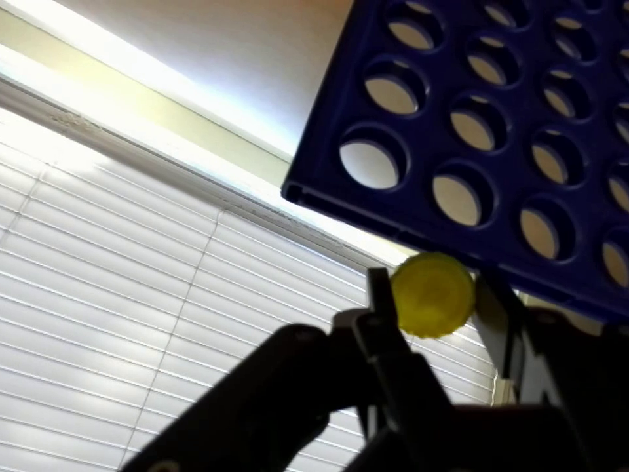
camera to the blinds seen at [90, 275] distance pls Around 54.7 cm.
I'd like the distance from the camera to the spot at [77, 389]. Around 51.8 cm.
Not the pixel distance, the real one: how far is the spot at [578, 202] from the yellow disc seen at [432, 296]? 6.6 cm
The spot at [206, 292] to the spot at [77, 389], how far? approx 16.6 cm
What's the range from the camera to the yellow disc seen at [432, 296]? Somewhere near 15.1 cm.
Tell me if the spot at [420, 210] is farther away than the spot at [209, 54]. no
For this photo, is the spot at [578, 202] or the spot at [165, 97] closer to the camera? The spot at [578, 202] is closer.
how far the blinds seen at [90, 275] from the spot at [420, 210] About 48.5 cm, straight-line.
